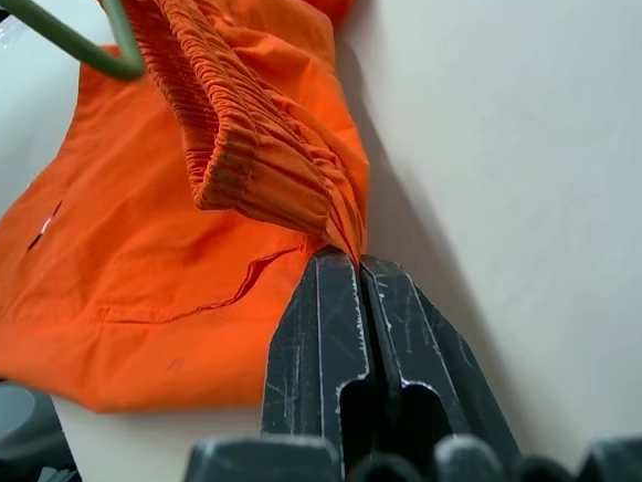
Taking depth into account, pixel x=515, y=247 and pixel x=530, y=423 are six centimetres apart.
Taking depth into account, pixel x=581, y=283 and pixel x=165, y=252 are sixteen centimetres apart.
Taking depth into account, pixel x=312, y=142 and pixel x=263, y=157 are three centimetres apart.
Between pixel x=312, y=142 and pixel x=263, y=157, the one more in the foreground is pixel x=263, y=157.
